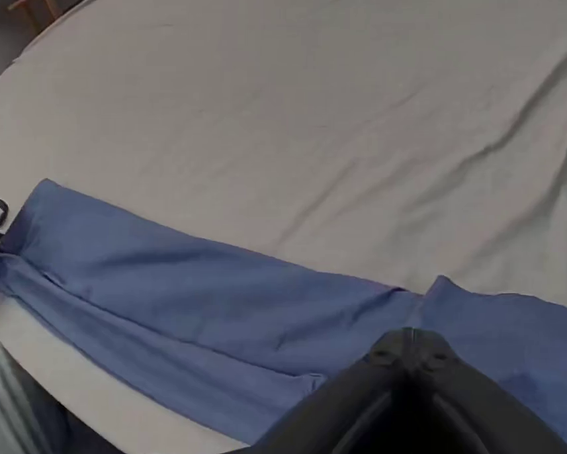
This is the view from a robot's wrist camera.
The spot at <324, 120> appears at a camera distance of 41 centimetres.
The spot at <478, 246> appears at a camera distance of 28 centimetres.
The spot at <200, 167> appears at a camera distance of 43 centimetres.
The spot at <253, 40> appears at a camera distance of 56 centimetres.
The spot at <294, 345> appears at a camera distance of 28 centimetres.
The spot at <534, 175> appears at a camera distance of 29 centimetres.
